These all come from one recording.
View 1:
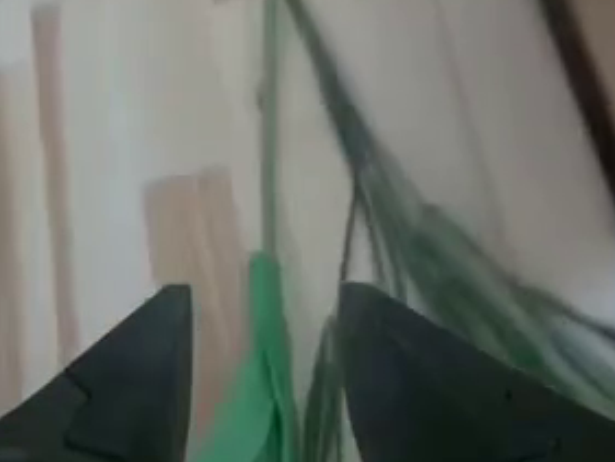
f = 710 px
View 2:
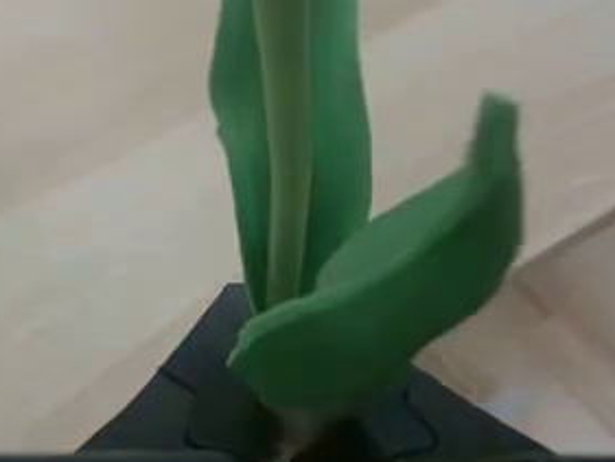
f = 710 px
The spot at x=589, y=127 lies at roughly 0.221 meters from the camera.
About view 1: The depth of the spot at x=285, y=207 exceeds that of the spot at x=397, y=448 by 0.193 meters.
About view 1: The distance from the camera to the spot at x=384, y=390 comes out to 0.090 meters.
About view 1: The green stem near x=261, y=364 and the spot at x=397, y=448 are 0.182 meters apart.
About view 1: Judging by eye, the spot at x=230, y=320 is 0.274 meters from the camera.
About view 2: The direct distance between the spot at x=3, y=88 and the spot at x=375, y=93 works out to 0.120 meters.
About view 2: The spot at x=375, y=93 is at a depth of 0.225 meters.
